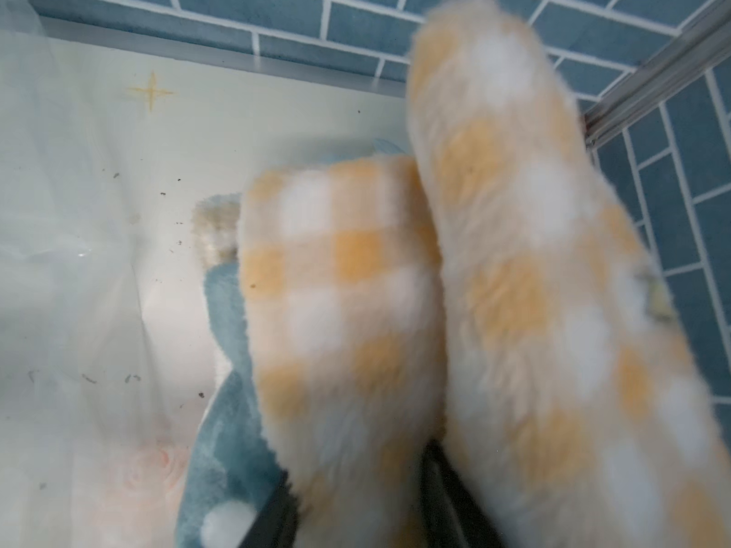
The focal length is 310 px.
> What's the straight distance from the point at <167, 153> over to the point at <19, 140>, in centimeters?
9.7
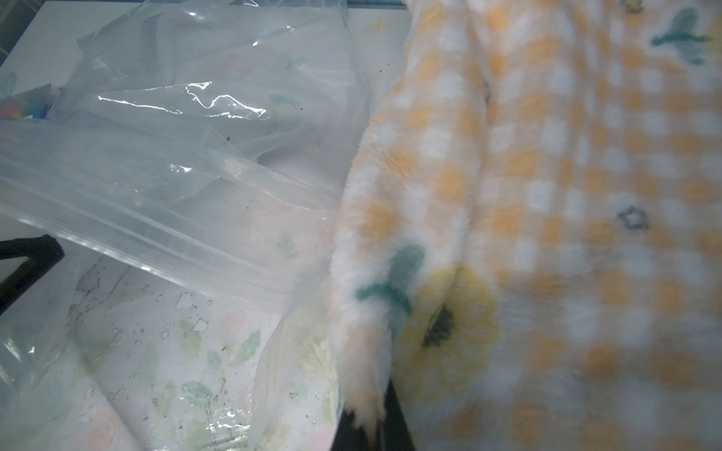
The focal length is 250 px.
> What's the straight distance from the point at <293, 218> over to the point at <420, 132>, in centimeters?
23.0
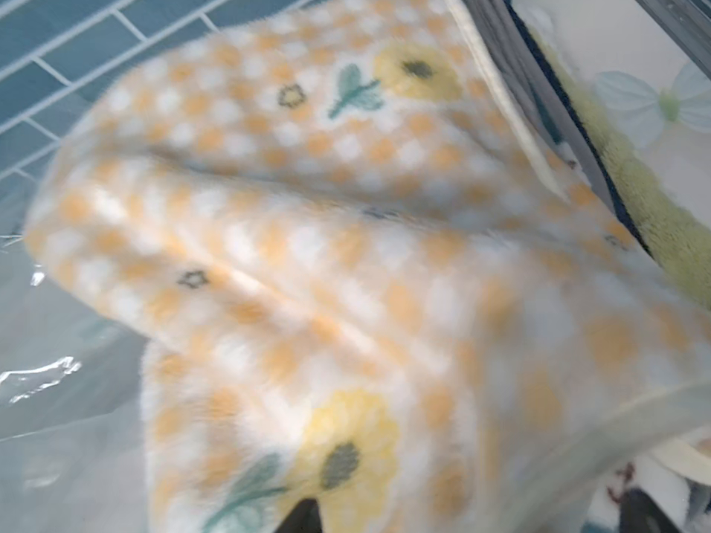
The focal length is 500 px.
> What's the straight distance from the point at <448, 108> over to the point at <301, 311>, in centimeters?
12.9
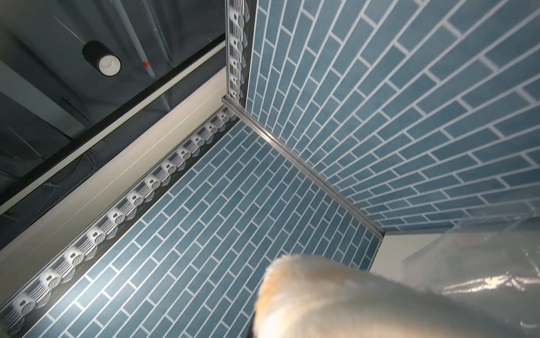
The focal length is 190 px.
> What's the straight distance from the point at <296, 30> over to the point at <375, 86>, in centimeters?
23.0
